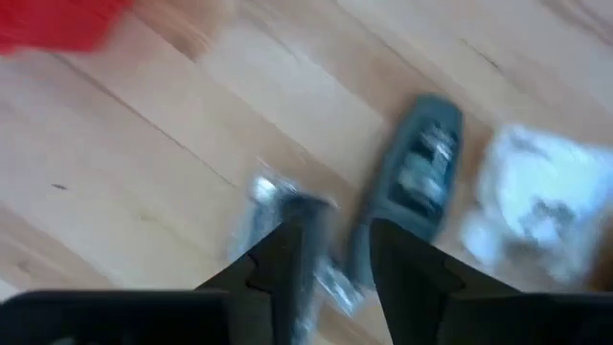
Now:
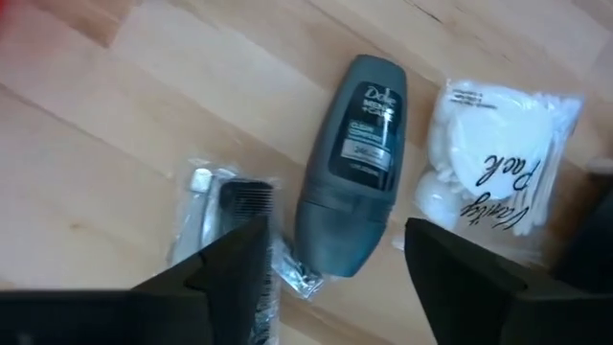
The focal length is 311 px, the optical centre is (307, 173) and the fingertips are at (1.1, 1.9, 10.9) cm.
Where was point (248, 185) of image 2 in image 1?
[306, 202]
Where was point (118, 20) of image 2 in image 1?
[207, 39]
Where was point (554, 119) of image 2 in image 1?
[603, 172]
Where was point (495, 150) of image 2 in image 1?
[542, 194]
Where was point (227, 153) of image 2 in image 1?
[290, 170]
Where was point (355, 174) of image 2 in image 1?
[409, 202]
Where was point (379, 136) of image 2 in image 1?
[434, 170]
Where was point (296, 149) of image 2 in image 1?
[353, 173]
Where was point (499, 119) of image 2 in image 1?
[549, 166]
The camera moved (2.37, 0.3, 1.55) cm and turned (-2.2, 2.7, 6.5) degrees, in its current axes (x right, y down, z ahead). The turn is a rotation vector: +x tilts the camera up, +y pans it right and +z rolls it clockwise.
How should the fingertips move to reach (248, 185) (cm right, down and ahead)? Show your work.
Match in image 1: (306, 202)
Lens distortion: small
Without the rotation = (306, 202) rotated by (2.2, -2.7, -6.5) degrees = (294, 191)
Disparity in x = 294 - 248 = 46 px
Pixels from centre = 294 - 307 = -13 px
Depth = (focal length * move right - pixels from centre * move ahead) / disparity = (311 * 2.37 - (-13) * 1.55) / 46 = (737.07 - (-20.15)) / 46 = 757.22 / 46 = 16.5 cm
Right of the camera = (x - centre x) * depth / focal length = (248 - 307) * 16.5 / 311 = -3.1 cm
Down from the camera = (y - centre y) * depth / focal length = (185 - 173) * 16.5 / 311 = 0.6 cm
From the fingertips = (right, down, depth) - fingertips = (-3.1, 0.6, 16.5) - (1.1, 1.9, 10.9) = (-4.2, -1.3, 5.6) cm
Is that point where the fingertips would close? no
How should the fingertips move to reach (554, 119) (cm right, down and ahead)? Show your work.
Match in image 1: (603, 172)
Lens distortion: small
Without the rotation = (603, 172) rotated by (2.2, -2.7, -6.5) degrees = (574, 129)
Disparity in x = 574 - 554 = 20 px
Pixels from centre = 574 - 307 = 267 px
Depth = (focal length * move right - pixels from centre * move ahead) / disparity = (311 * 2.37 - 267 * 1.55) / 20 = (737.07 - 413.85) / 20 = 323.22 / 20 = 16.2 cm
Right of the camera ~ 13.0 cm
Down from the camera ~ -2.9 cm
From the fingertips = (right, down, depth) - fingertips = (13.0, -2.9, 16.2) - (1.1, 1.9, 10.9) = (11.9, -4.8, 5.3) cm
Is that point where the fingertips would close? no
